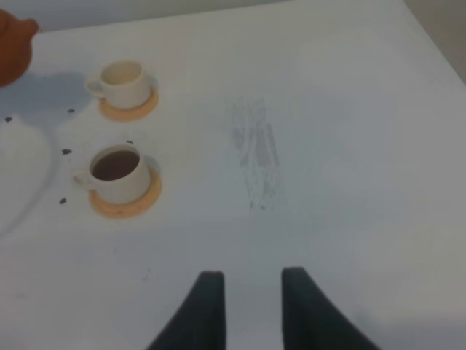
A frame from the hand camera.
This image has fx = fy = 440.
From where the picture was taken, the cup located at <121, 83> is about 0.52 metres away.
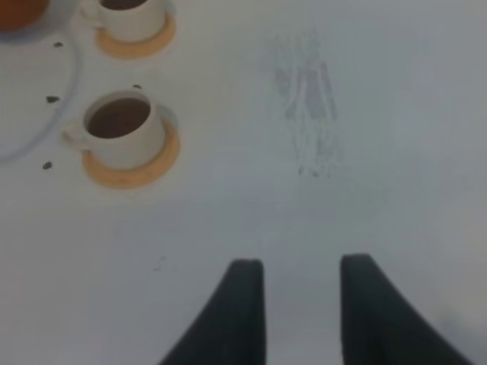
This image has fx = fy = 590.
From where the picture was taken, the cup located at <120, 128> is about 0.42 metres away.
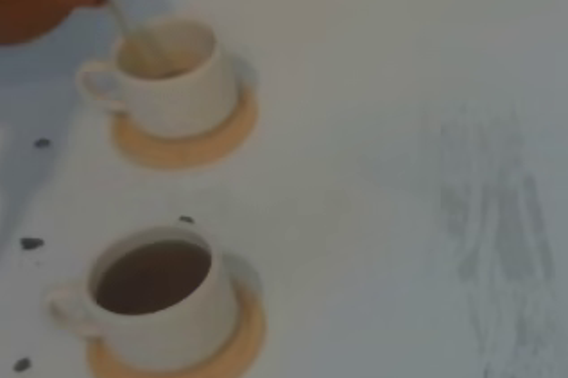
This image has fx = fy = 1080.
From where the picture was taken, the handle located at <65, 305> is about 0.43 metres away.
